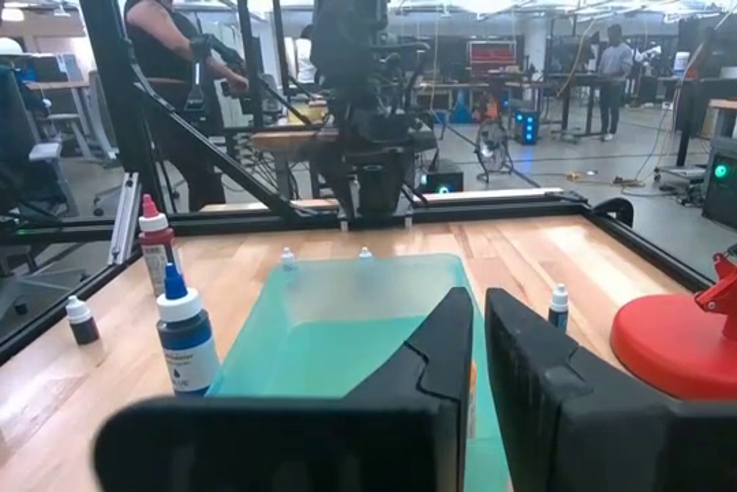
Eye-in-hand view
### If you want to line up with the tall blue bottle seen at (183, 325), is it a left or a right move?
With the gripper as reference, the tall blue bottle seen at (183, 325) sits to the left.

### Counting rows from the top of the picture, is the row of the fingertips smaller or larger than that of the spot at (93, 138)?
The row number is larger for the fingertips.

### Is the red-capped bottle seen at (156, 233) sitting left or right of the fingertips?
With respect to the fingers, the red-capped bottle seen at (156, 233) is located on the left.

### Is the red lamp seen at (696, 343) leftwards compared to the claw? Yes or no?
no

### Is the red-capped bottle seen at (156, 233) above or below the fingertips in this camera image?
The red-capped bottle seen at (156, 233) appears above the fingertips in the camera image.

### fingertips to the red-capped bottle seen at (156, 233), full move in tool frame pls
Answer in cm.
In the gripper frame, the offset from the fingertips to the red-capped bottle seen at (156, 233) is 24 centimetres left, 6 centimetres down and 25 centimetres forward.

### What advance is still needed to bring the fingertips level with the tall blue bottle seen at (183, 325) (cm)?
In the pointing direction, the distance still to close between the jaws and the tall blue bottle seen at (183, 325) is 15 centimetres.

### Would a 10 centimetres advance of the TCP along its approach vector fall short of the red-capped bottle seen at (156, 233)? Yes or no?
yes

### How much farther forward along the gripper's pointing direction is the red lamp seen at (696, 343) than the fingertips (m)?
The red lamp seen at (696, 343) lies ahead of the gripper tips, along the gripper axis, by 0.23 metres.

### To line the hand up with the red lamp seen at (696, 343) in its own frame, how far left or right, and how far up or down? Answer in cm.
Aligning the claw with the red lamp seen at (696, 343) in the gripper frame takes 21 centimetres right and 15 centimetres down.

